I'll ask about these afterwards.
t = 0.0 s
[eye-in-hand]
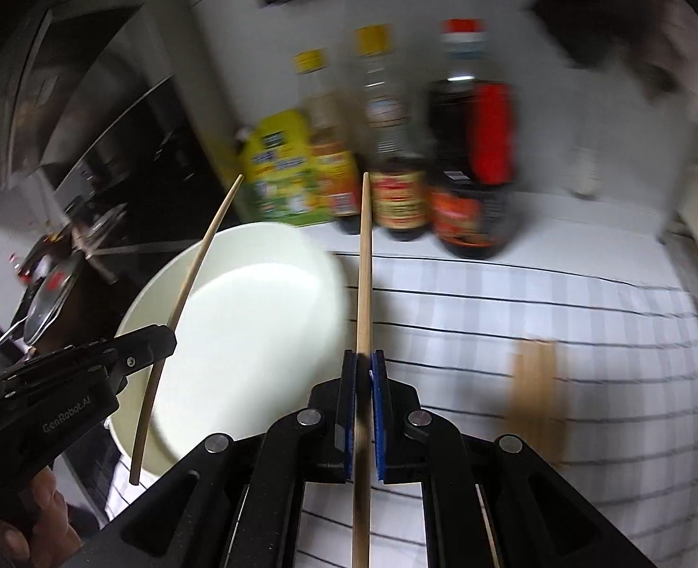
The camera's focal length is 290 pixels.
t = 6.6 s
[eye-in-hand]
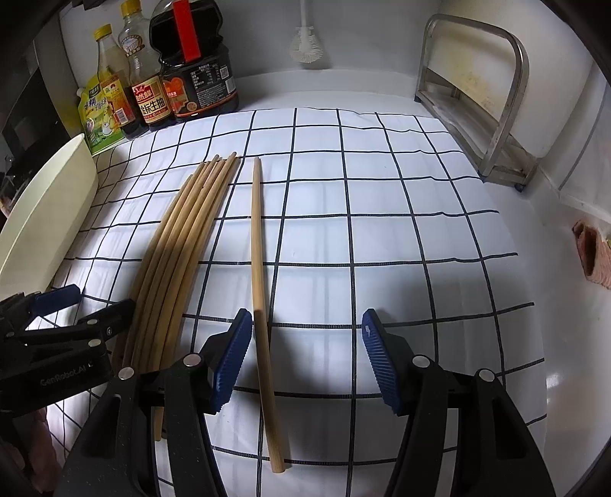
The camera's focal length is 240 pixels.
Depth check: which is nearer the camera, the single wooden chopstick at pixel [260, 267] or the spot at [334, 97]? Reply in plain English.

The single wooden chopstick at pixel [260, 267].

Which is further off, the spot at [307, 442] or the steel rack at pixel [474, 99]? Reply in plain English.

Looks like the steel rack at pixel [474, 99].

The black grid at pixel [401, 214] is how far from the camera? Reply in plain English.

I'd estimate 15.9 cm.

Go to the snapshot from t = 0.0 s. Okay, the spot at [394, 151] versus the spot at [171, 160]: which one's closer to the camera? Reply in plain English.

The spot at [394, 151] is nearer the lens.

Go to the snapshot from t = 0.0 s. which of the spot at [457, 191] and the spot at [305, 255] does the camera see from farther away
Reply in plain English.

The spot at [305, 255] sits farther back.

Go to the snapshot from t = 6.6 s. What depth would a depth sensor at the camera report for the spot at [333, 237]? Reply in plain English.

It's 15.6 cm away.

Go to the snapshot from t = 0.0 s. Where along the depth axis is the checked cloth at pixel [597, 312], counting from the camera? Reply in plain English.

21.8 cm.

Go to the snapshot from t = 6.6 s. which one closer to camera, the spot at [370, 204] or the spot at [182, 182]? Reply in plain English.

The spot at [370, 204] is in front.

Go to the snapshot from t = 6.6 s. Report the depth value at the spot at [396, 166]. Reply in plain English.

It's about 18.4 cm away.

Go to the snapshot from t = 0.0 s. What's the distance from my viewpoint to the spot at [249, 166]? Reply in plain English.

I'd estimate 41.2 cm.

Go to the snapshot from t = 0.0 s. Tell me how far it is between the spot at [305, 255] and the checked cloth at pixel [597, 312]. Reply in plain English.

Just about 31.9 cm.

